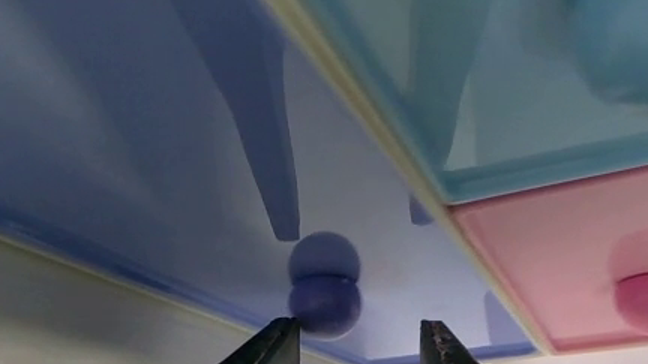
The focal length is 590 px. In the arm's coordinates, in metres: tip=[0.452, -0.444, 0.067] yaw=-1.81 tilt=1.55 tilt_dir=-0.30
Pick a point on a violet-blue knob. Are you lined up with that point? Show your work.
Violet-blue knob: at (323, 285)
Spot straight below the gripper: (357, 332)
Gap right in the image ≈ -0.013 m
Gap up in the image ≈ 0.007 m
Image right, in the arm's axes = (cos(yaw), sin(yaw)) = (cos(-1.81), sin(-1.81)) = (-0.237, -0.972)
Image up, in the arm's axes = (-sin(yaw), cos(yaw)) = (0.972, -0.237)
Move = gap right * image right + gap up * image up = -0.013 * (-0.237, -0.972) + 0.007 * (0.972, -0.237) = (0.010, 0.011) m
Target = tip + move = (0.452, -0.444) + (0.010, 0.011) = (0.462, -0.433) m
Length of the move = sqrt(0.010^2 + 0.011^2) = 0.015 m
Lined up (within 0.02 m)? 0.015 < 0.02, so yes
